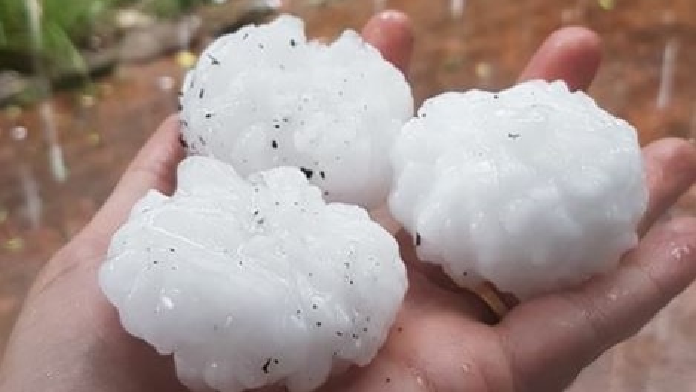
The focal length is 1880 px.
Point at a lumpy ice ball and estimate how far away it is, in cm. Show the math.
Position in the image: (520, 187)
Edges: (395, 175), (644, 196)
Span in pixels = √((644 - 395)² + (196 - 175)²) = 250 px
Physical span ≈ 6.0 cm
Distance from the camera = focal length · physical span / span in pixels = 1880 · 6.0 / 250 = 45.1 cm
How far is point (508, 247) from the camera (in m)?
0.447
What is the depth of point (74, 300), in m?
0.455
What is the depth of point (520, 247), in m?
0.446
